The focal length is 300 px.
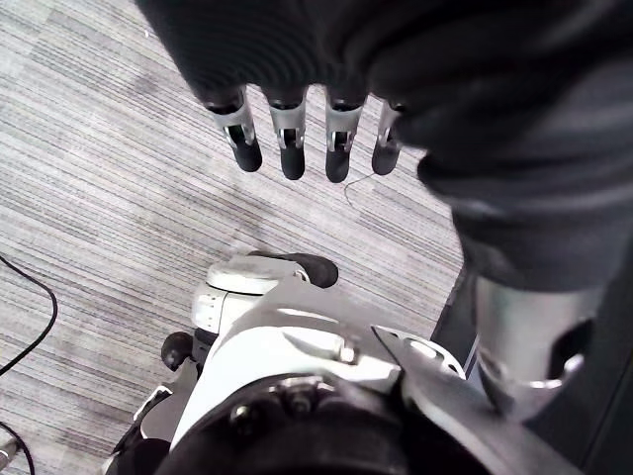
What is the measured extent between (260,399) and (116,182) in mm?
590

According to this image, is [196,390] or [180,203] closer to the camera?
[196,390]

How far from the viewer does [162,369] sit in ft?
1.838

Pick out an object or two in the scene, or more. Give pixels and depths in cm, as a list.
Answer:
- floor (100, 199): 53.4 cm

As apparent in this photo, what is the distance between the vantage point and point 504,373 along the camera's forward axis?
81 mm

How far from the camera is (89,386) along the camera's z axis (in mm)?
536

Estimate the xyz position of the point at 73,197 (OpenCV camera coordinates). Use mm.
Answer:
(-441, -85, 526)

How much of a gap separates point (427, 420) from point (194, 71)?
125mm

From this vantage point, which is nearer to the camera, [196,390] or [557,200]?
[557,200]

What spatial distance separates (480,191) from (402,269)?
23.50 inches

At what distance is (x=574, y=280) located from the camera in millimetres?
63

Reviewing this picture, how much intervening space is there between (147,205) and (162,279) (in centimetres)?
13.8

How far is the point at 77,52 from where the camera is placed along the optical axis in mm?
521

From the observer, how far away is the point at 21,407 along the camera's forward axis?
51.6 cm

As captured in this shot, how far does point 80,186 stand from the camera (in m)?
0.528

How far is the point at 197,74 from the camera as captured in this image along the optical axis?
0.088m

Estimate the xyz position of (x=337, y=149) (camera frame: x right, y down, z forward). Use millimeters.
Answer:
(7, -55, 172)

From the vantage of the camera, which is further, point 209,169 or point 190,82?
point 209,169
